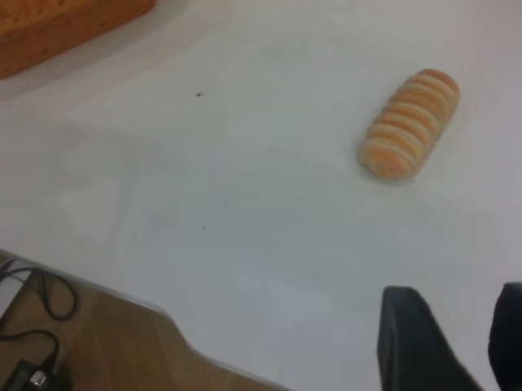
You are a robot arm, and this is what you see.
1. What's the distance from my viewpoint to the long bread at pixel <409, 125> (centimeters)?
48.7 centimetres
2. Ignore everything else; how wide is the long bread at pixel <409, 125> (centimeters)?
6.3 centimetres
